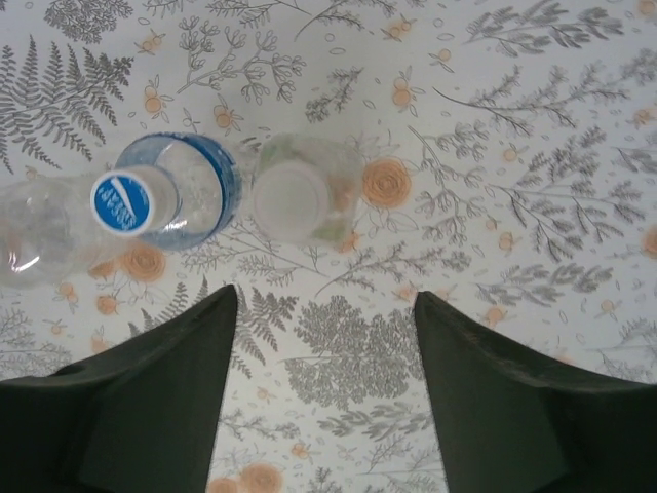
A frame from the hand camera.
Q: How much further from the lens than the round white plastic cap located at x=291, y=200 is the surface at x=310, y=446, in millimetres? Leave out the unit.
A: 205
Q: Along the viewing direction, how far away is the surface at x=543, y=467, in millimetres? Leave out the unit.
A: 65
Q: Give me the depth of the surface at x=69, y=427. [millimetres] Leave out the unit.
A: 55
